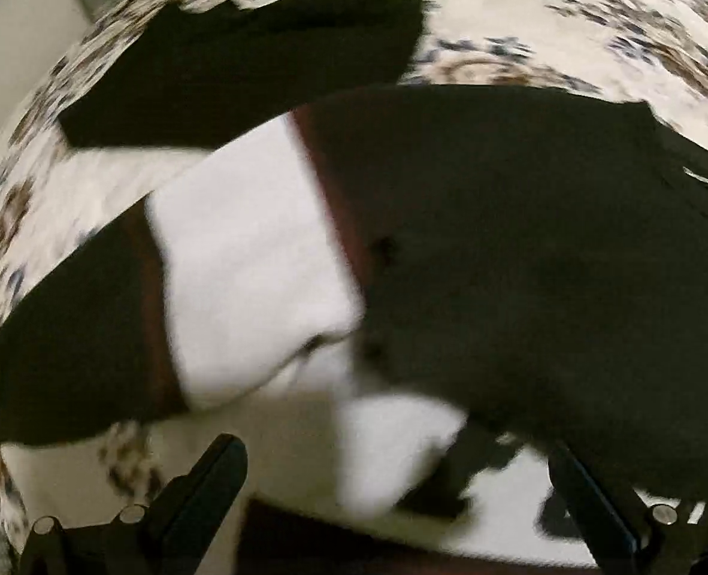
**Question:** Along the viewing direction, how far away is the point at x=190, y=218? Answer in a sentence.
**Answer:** It's about 25.2 centimeters away.

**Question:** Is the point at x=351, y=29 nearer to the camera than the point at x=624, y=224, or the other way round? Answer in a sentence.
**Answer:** That's the point at x=624, y=224.

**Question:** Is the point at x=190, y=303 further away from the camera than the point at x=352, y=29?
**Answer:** no

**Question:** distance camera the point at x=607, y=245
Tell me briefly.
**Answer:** 20.4 centimeters from the camera.

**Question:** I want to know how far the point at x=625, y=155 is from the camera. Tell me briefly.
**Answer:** Depth: 23.2 centimeters.

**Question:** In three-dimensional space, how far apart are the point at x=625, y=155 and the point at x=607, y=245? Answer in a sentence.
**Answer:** The distance is about 10.5 centimeters.

